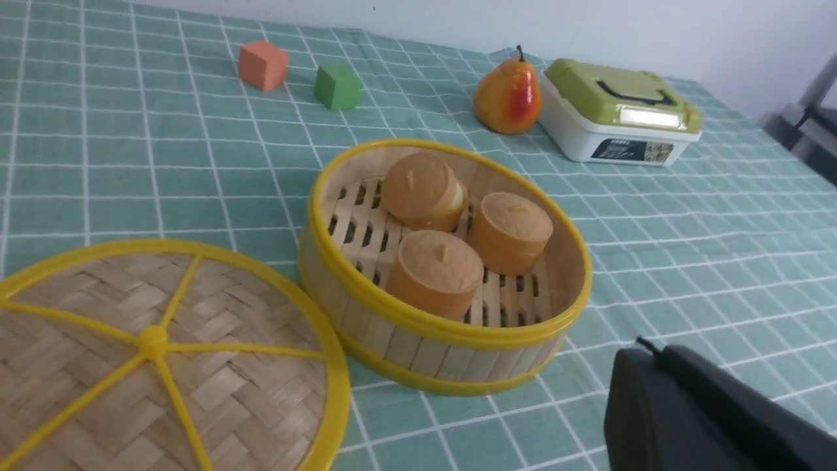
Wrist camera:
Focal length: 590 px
Input: For a 9.2 cm opening, is the basket at (472, 357) narrow enough?
Output: nope
Input: What's the depth to the basket at (472, 357)?
Output: Roughly 36.9 cm from the viewpoint.
